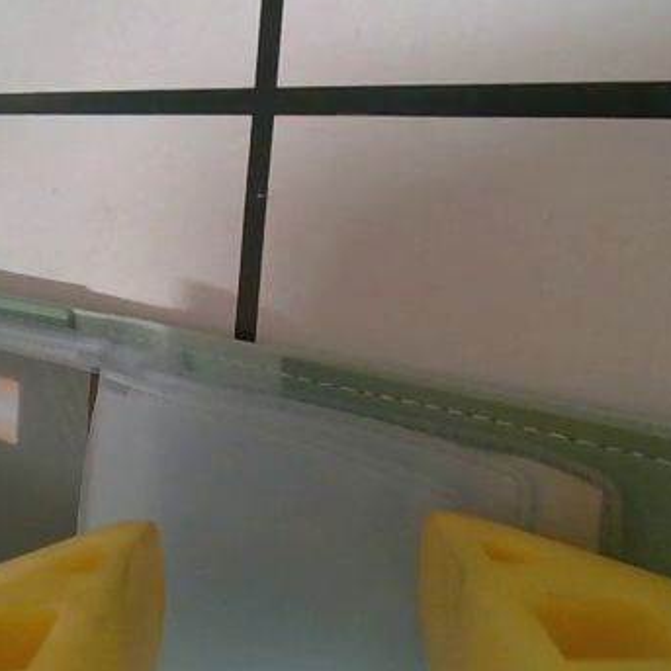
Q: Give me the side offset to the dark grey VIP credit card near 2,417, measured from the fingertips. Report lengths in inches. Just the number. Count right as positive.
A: -2.1
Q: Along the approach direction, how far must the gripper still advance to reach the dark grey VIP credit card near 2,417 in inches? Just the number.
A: 1.9
